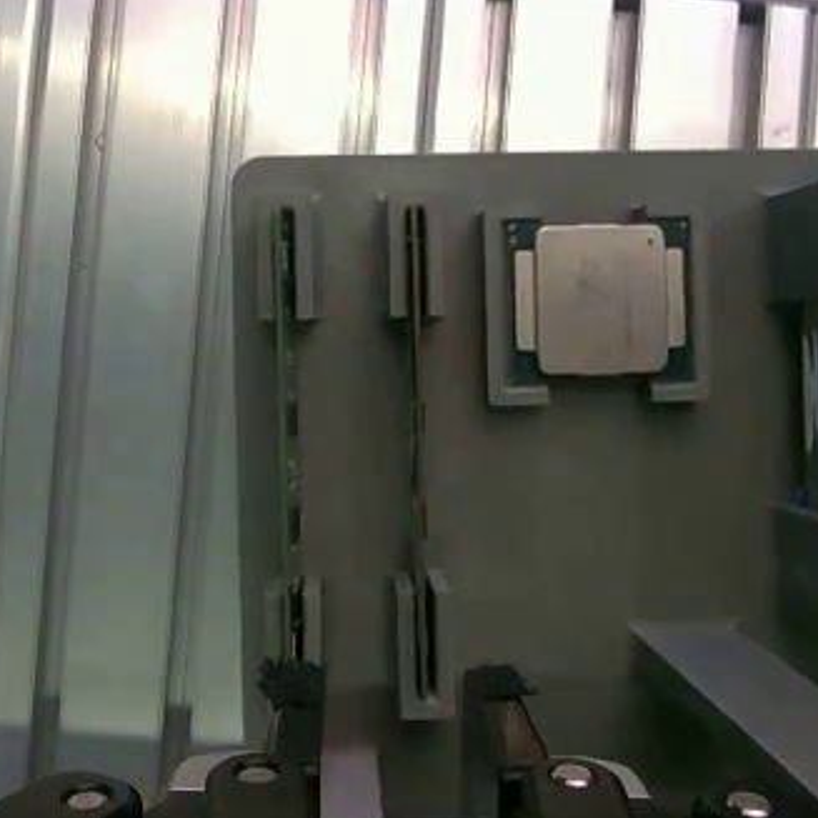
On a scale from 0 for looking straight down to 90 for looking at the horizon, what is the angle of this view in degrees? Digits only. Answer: 7
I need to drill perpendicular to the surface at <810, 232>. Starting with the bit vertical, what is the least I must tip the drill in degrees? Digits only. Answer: 89
